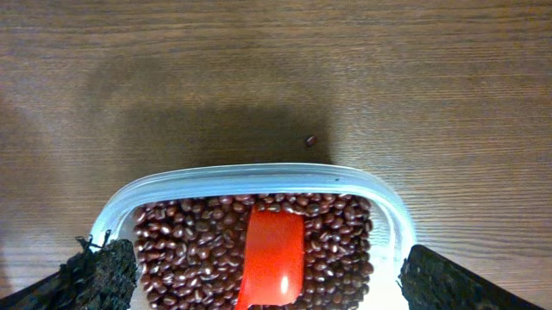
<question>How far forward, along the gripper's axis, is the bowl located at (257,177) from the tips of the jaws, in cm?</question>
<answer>That'd be 3.9 cm.</answer>
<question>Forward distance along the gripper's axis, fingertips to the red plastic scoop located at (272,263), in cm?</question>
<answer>Looks like 3.5 cm.</answer>
